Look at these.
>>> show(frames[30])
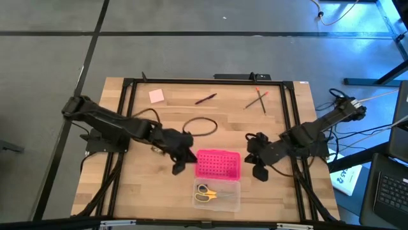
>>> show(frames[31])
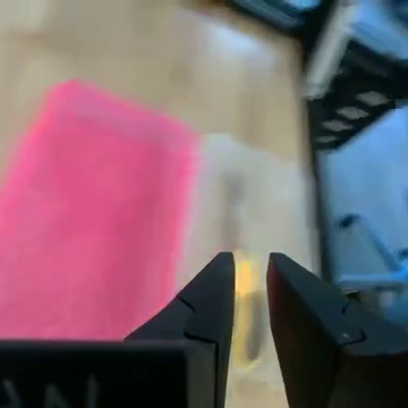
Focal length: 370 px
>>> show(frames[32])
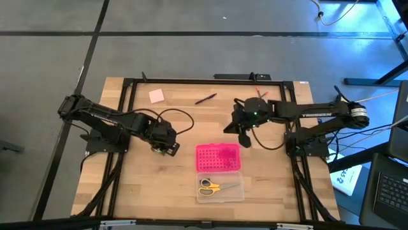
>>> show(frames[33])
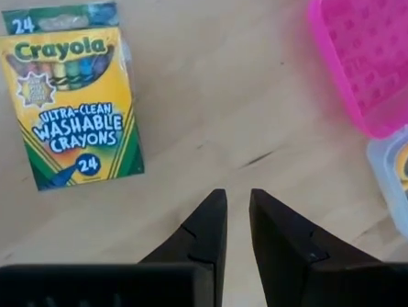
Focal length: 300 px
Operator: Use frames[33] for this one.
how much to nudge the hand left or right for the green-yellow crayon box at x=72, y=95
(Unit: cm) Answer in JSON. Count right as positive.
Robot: {"right_cm": -9.4}
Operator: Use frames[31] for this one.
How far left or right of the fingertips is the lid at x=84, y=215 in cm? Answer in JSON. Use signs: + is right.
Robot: {"right_cm": -12.2}
